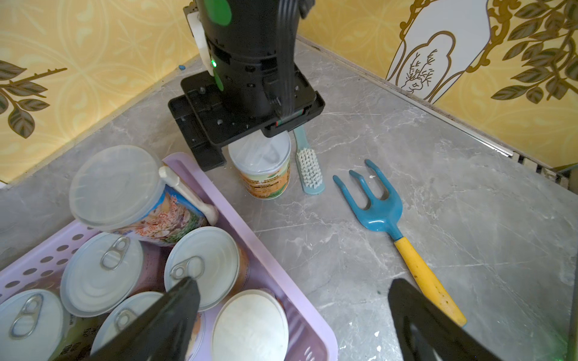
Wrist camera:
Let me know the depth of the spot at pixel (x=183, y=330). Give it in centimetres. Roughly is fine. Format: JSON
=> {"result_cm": 9}
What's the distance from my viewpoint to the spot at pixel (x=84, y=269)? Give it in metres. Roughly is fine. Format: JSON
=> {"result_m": 0.20}
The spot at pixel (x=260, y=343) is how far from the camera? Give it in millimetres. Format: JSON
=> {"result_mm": 171}
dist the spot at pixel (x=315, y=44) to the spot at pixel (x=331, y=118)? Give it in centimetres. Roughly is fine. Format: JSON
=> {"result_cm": 24}
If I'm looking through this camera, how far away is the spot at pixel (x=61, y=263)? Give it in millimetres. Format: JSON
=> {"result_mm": 212}
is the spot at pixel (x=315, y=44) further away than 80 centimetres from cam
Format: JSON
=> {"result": false}
